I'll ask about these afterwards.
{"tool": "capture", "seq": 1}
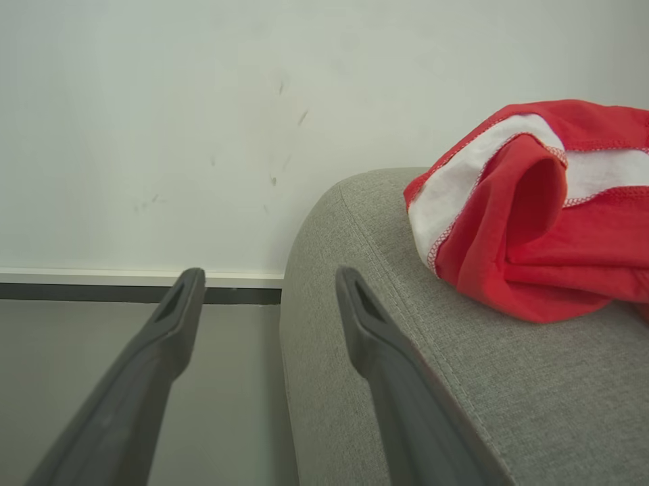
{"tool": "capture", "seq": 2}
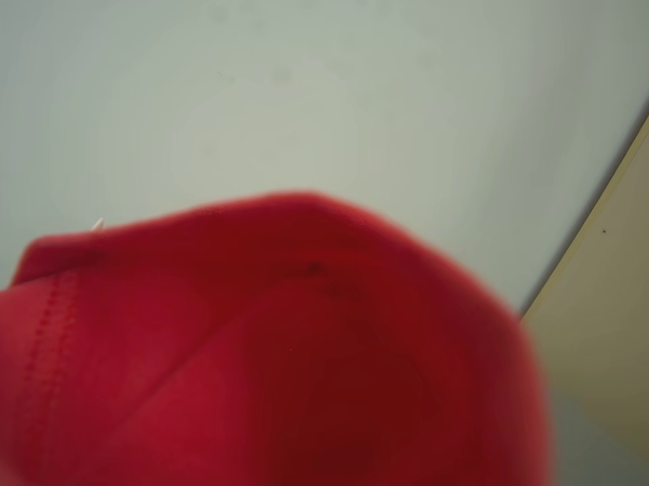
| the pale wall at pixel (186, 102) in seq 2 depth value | 34.9 cm. |
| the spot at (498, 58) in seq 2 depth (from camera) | 47.4 cm. |
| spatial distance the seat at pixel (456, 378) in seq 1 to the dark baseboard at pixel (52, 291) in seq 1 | 63.0 cm. |
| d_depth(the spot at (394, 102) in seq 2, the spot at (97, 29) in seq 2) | 15.9 cm. |
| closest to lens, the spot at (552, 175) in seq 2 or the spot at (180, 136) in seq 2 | The spot at (180, 136) in seq 2. |
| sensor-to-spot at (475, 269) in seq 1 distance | 16.6 cm. |
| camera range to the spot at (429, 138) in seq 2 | 49.5 cm. |
